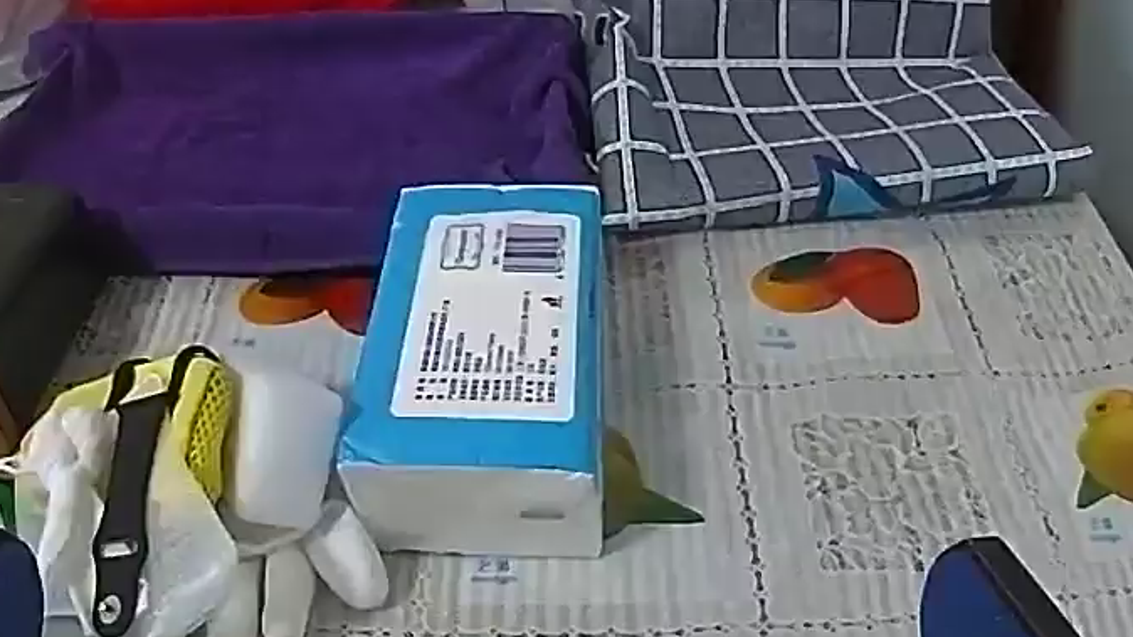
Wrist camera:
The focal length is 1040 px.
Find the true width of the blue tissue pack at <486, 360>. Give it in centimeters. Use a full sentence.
In reality, the blue tissue pack at <486, 360> is 9.1 cm wide.
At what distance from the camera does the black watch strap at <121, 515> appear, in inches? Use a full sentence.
Seen from the camera, the black watch strap at <121, 515> lies at a depth of 13.5 in.
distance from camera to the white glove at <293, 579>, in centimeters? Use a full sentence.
Measured from the camera, the white glove at <293, 579> is 35.3 cm away.
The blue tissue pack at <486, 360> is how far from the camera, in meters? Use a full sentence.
Along the camera's viewing axis, the blue tissue pack at <486, 360> is 0.376 m out.
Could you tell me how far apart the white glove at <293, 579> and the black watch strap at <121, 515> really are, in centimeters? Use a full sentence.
Measured point to point, the white glove at <293, 579> and the black watch strap at <121, 515> are 6.5 cm apart.
